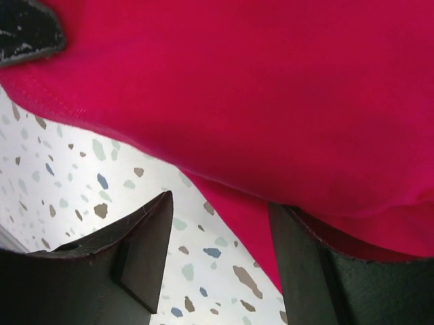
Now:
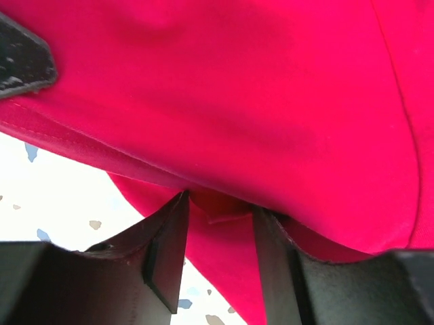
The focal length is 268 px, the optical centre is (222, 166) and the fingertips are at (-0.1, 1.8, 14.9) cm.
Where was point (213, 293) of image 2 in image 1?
[239, 246]
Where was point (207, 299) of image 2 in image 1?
[234, 251]
